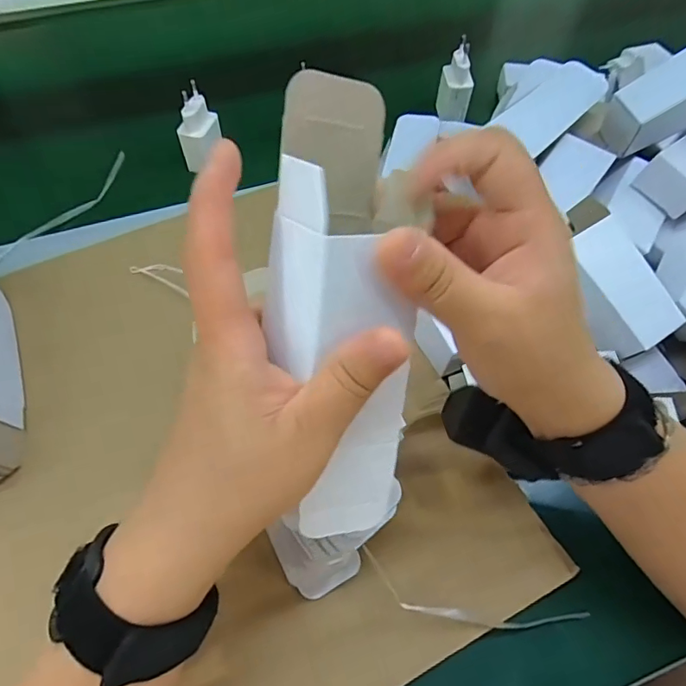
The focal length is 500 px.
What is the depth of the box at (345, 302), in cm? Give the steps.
Edges: (331, 74), (331, 537)
Physical size ~ 17.8 cm
Apparent size = 537 - 74 = 463 px
Depth = focal length * physical size / apparent size = 500 * 17.8 / 463 = 19.2 cm
